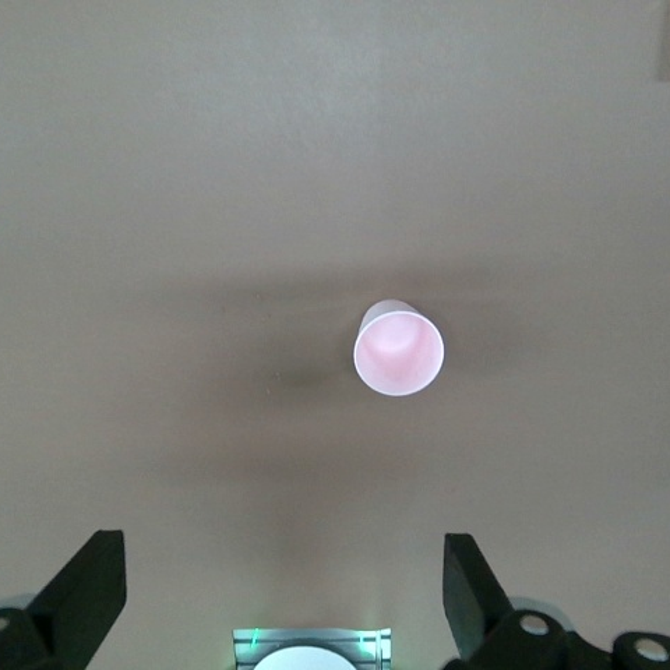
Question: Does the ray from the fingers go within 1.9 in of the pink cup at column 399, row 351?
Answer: No

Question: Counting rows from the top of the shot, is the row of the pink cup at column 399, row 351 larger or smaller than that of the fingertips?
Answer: The row number is smaller for the pink cup at column 399, row 351.

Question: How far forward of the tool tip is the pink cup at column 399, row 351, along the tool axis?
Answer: The remaining forward travel before the fingers are even with the pink cup at column 399, row 351 is 15 in.

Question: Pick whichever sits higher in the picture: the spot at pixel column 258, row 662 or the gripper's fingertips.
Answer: In the picture, the gripper's fingertips appear higher than the spot at pixel column 258, row 662.

